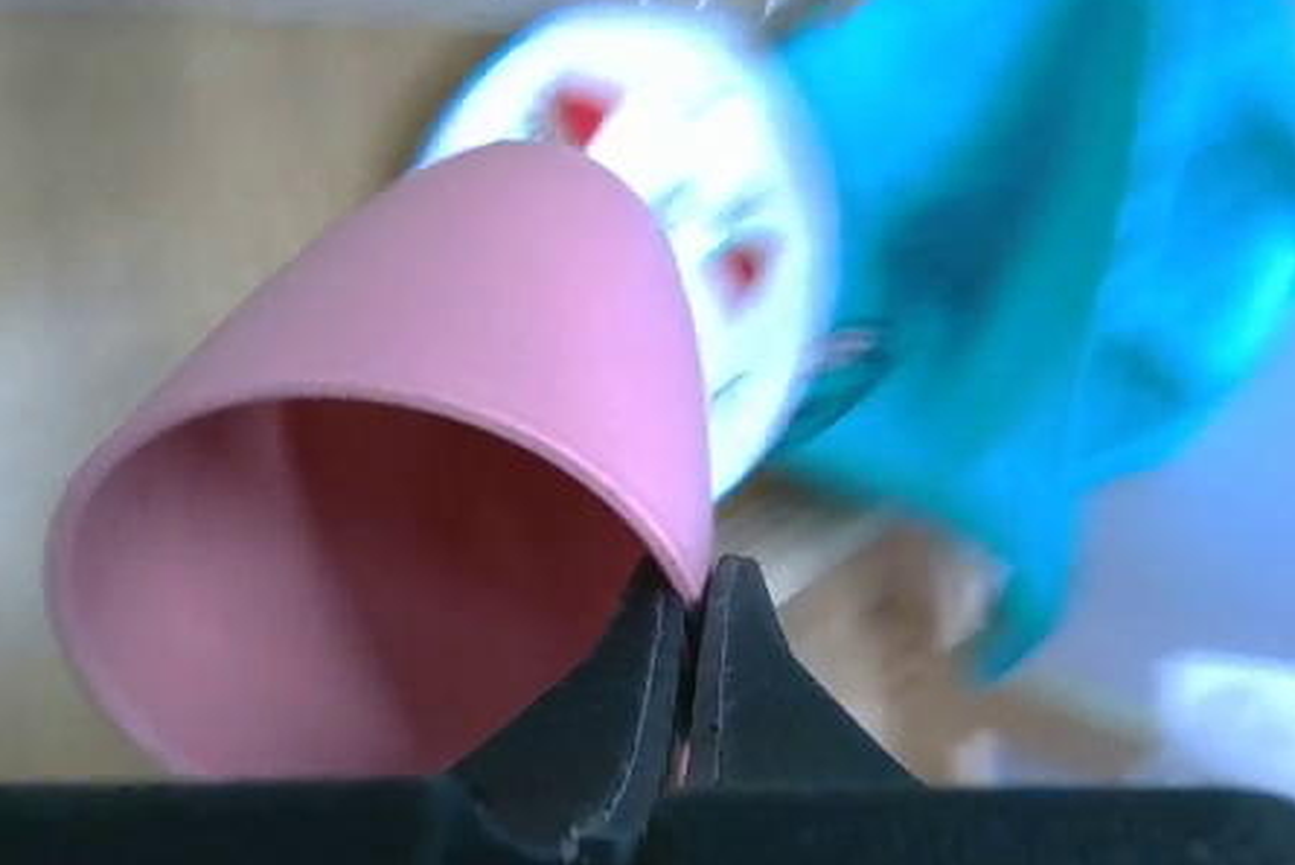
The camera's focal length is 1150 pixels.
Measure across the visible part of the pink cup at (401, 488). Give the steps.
Real size: about 9.6 cm
Endpoints: (98, 698), (683, 294)
Size in pixels = sqrt((683 - 98)^2 + (698 - 294)^2) = 711 px
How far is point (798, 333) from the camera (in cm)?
50.4
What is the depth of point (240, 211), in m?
0.35
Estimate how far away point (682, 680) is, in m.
0.11
